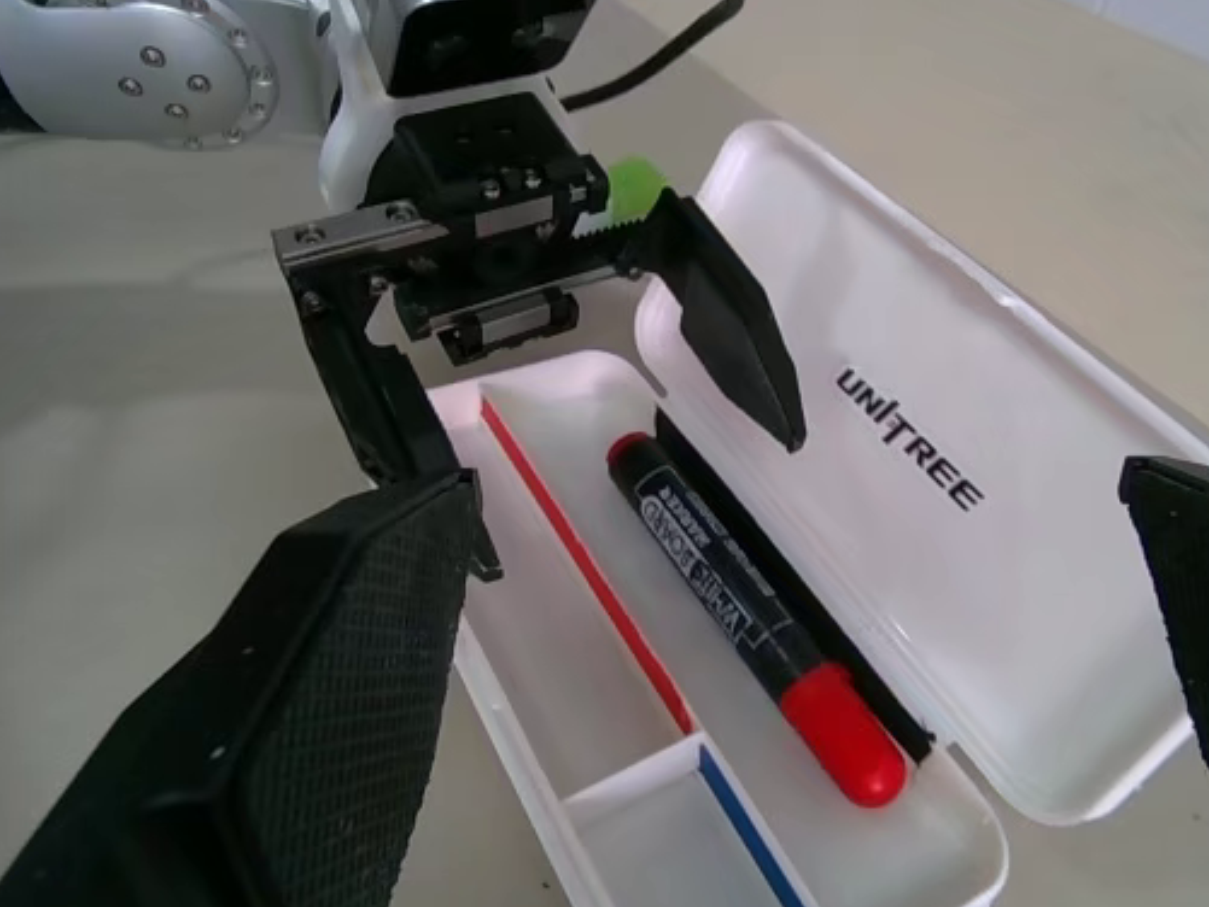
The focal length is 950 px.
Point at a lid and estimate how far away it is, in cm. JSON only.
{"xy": [949, 517], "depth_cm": 24.1}
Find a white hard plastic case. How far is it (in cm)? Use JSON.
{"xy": [725, 879], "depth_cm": 20.8}
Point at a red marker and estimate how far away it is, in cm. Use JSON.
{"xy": [809, 688], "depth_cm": 23.6}
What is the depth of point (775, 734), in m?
0.24
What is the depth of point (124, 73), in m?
0.24
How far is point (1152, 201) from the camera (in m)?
0.51
